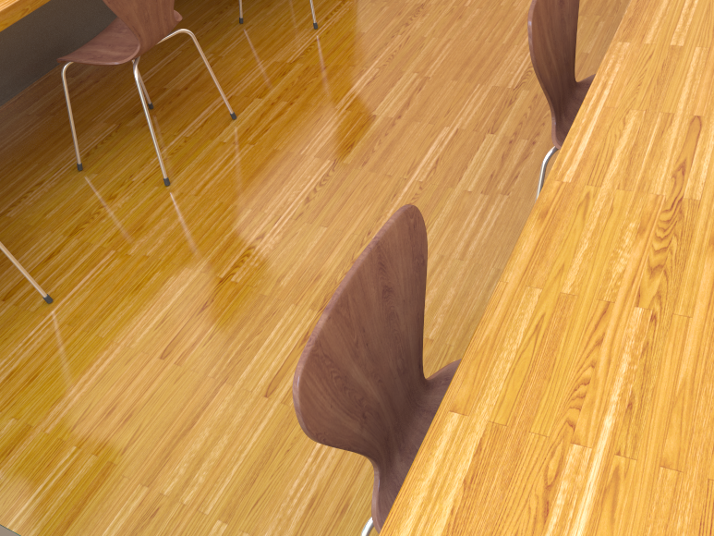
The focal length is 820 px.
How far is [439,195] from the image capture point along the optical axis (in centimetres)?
235

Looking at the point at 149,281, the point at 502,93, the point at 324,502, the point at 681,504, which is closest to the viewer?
the point at 681,504

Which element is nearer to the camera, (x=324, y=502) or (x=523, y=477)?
(x=523, y=477)

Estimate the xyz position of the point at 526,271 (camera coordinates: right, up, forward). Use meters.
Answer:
(0.24, 0.00, 1.16)

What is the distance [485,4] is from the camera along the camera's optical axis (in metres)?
3.30

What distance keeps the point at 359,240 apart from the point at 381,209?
0.15 m

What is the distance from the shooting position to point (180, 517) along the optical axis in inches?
64.6

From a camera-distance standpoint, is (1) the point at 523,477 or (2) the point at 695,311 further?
(2) the point at 695,311

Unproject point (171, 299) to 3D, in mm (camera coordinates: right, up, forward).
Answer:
(-489, -84, 2159)

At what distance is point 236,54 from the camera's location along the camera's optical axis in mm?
3251

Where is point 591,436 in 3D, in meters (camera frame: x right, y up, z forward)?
(0.27, -0.19, 0.93)

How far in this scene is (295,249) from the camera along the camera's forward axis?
7.38 feet

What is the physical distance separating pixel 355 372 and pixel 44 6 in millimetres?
2804

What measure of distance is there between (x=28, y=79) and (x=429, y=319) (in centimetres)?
217

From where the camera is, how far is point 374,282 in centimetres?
111

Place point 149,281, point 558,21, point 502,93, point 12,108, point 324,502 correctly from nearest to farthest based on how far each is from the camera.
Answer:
1. point 324,502
2. point 558,21
3. point 149,281
4. point 502,93
5. point 12,108

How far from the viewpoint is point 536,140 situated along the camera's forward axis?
250 cm

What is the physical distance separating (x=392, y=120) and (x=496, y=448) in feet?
6.23

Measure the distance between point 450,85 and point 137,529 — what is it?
5.99 ft

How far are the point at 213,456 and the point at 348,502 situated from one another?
32cm

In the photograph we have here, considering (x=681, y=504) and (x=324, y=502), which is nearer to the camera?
(x=681, y=504)

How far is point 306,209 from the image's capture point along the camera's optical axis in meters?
2.39

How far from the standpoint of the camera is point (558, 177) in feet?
4.31
